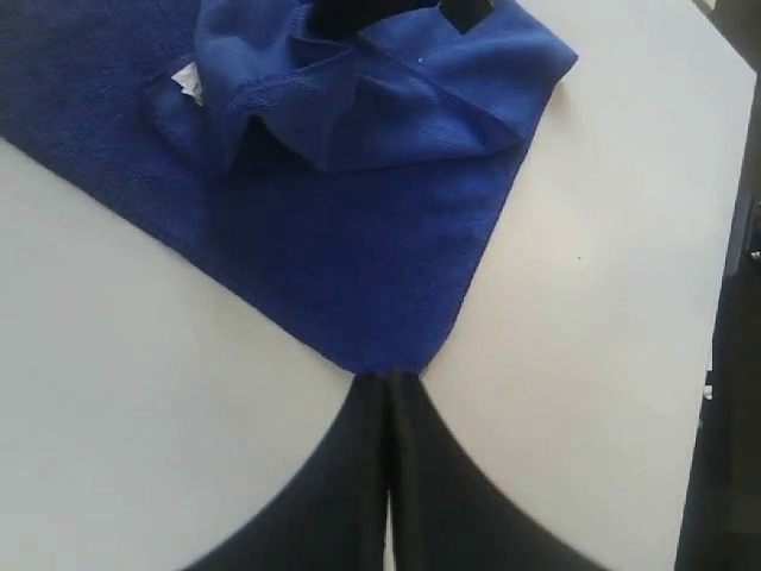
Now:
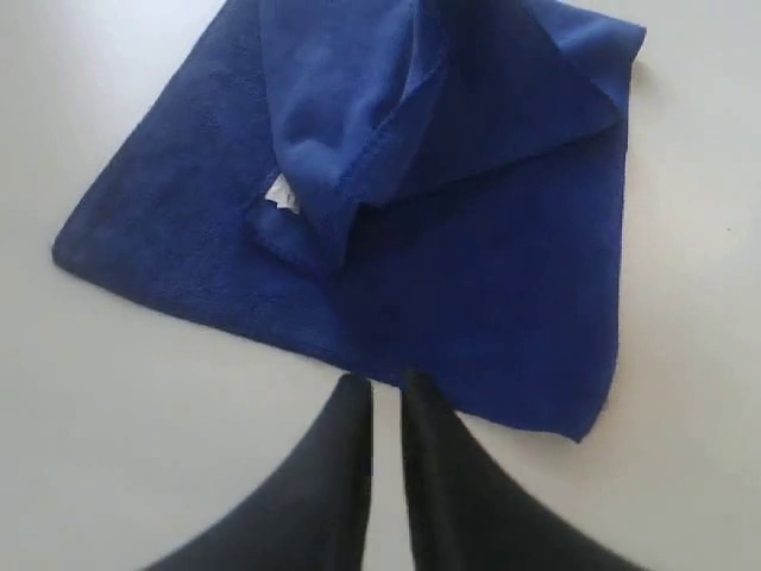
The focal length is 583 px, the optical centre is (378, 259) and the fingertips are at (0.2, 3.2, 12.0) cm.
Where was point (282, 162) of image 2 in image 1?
[198, 48]
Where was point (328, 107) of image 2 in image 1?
[259, 16]
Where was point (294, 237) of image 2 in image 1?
[189, 127]
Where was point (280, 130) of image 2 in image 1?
[206, 15]
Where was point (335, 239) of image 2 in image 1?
[224, 141]
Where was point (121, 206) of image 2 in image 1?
[13, 29]
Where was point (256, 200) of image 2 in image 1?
[161, 77]
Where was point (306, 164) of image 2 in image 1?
[221, 59]
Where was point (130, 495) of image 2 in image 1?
out of view
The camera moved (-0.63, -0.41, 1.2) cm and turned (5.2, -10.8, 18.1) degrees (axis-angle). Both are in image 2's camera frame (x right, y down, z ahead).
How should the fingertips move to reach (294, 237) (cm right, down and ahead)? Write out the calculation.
In image 1: (189, 127)
Lens distortion: small, but the point shifts too little to triangulate reliably
Depth by eye ≈ 31.1 cm
Right of the camera = (x - centre x) × depth / focal length = (294 - 378) × 31.1 / 583 = -4.5 cm
Down from the camera = (y - centre y) × depth / focal length = (237 - 259) × 31.1 / 583 = -1.2 cm
Offset = (right, down, depth) - fingertips = (-4.5, -1.2, 31.1) - (0.2, 3.2, 12.0) = (-4.7, -4.4, 19.1) cm
Between the fingers? no
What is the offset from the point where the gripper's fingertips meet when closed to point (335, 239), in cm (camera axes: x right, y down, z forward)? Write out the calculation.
In image 1: (224, 141)
Lens distortion: small, but the point shifts too little to triangulate reliably
Depth by eye ≈ 30.4 cm
Right of the camera = (x - centre x) × depth / focal length = (335 - 378) × 30.4 / 583 = -2.2 cm
Down from the camera = (y - centre y) × depth / focal length = (239 - 259) × 30.4 / 583 = -1.0 cm
Offset = (right, down, depth) - fingertips = (-2.2, -1.0, 30.4) - (0.2, 3.2, 12.0) = (-2.4, -4.2, 18.4) cm
Between the fingers? no
